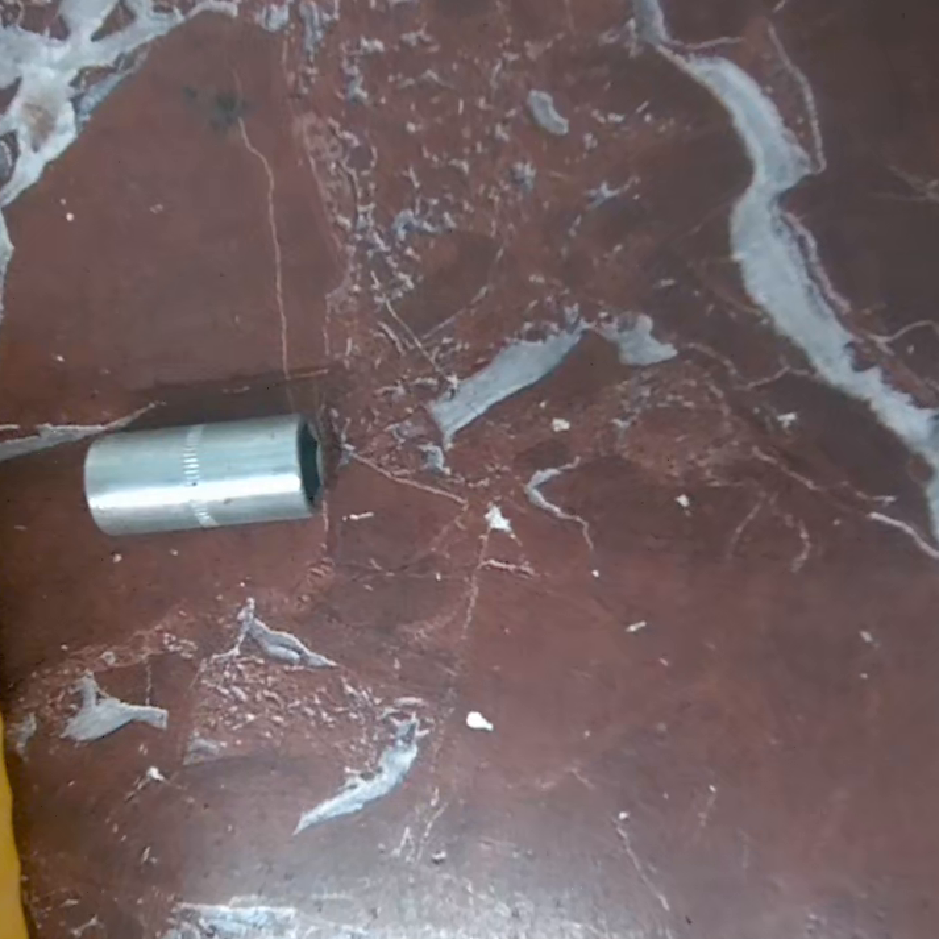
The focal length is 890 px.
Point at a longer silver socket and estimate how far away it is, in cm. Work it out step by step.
Pixel: (198, 476)
Opposite edges: (84, 488), (320, 464)
Apparent size = √((320 - 84)² + (488 - 464)²) = 237 px
True size ≈ 4.9 cm
Distance from the camera = focal length · true size / apparent size = 890 · 4.9 / 237 = 18.4 cm
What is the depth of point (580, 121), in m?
0.177
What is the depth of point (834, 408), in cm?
17.3
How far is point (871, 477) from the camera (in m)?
0.172
